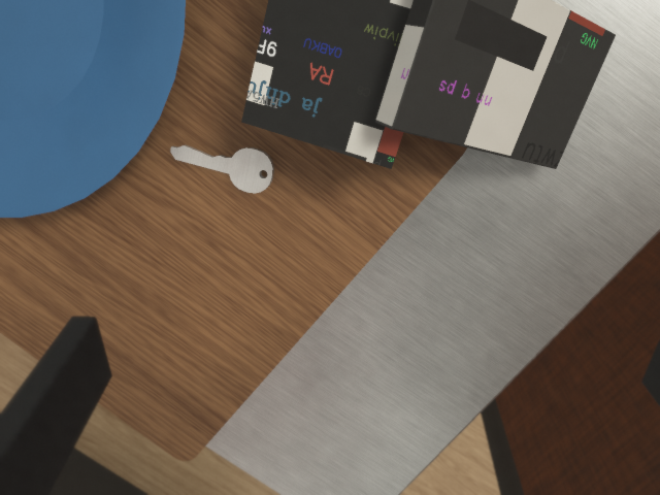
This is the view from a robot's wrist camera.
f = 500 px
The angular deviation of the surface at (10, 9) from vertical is 90 deg.
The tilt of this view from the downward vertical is 19 deg.
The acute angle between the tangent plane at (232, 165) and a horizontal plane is 5 deg.
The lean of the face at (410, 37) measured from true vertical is 37 deg.
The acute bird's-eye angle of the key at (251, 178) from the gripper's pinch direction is 13 deg.
